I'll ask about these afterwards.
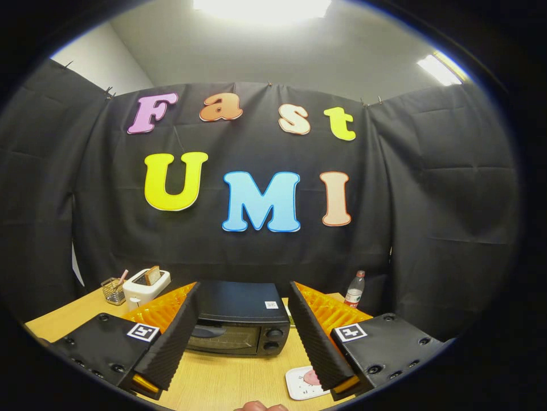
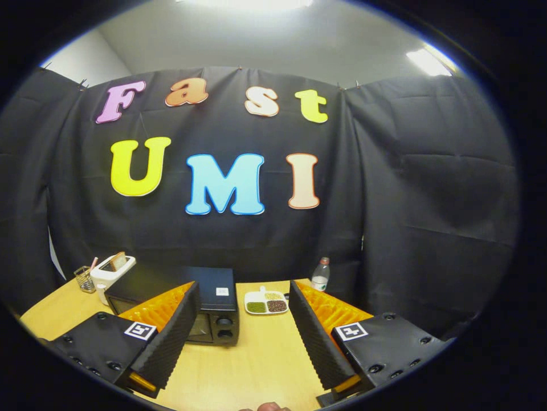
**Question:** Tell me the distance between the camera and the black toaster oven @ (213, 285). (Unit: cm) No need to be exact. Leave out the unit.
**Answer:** 43

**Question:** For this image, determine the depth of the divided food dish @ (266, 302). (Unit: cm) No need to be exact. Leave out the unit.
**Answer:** 60

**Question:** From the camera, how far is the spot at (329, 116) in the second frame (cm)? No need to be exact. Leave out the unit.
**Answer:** 108

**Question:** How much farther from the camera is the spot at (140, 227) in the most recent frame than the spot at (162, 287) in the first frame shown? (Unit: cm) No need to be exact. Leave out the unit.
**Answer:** 24

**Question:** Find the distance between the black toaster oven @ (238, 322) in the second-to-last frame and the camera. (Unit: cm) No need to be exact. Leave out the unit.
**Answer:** 32

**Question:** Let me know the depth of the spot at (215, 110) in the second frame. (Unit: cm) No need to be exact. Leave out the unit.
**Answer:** 85

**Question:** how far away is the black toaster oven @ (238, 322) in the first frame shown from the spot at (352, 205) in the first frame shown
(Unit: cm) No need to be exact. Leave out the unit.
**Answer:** 89

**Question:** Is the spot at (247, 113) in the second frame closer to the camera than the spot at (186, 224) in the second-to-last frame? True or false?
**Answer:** false

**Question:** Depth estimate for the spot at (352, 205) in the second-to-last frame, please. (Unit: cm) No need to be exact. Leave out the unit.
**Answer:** 98

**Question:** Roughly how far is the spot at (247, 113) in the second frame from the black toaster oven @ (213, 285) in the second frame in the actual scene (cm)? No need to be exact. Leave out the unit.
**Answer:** 96

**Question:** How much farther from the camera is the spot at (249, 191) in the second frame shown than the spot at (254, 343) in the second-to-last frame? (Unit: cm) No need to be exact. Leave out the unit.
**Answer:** 58

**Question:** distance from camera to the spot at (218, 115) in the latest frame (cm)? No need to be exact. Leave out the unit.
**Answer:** 86

